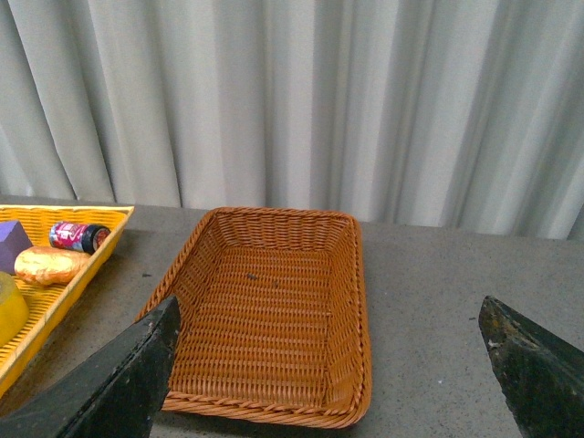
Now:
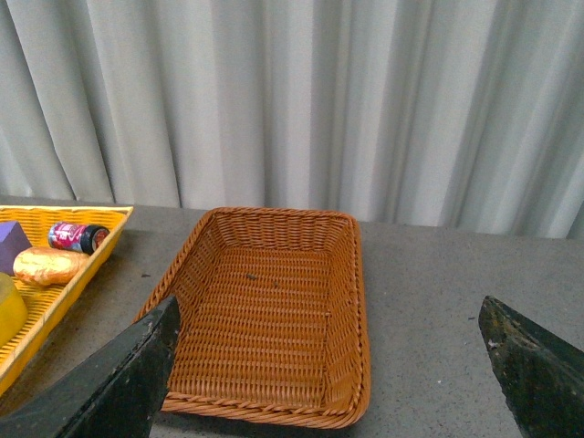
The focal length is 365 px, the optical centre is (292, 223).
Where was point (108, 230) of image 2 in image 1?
[109, 230]
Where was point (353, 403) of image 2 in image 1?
[354, 403]
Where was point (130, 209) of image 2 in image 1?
[131, 209]
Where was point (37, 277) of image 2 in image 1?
[39, 277]
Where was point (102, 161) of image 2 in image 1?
[103, 161]
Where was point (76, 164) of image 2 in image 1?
[77, 164]
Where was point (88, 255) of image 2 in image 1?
[90, 254]
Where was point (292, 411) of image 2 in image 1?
[293, 411]
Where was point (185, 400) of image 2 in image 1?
[187, 399]
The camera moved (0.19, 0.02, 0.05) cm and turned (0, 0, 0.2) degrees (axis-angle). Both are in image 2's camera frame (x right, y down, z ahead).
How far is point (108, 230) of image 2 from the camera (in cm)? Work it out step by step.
Same point in image 1: (109, 230)
Lens distortion: small
Corrected for the turn = (109, 230) rotated by (0, 0, -0.2) degrees = (109, 231)
Disparity in x = 109 − 108 = 1 px, too small to triangulate
Estimated depth ≈ 58.4 cm
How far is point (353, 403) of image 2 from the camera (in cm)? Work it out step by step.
Same point in image 1: (354, 403)
Lens distortion: small
Corrected for the turn = (354, 403) rotated by (0, 0, -0.2) degrees = (355, 403)
Disparity in x = 355 − 353 = 2 px, too small to triangulate
Estimated depth ≈ 30.3 cm
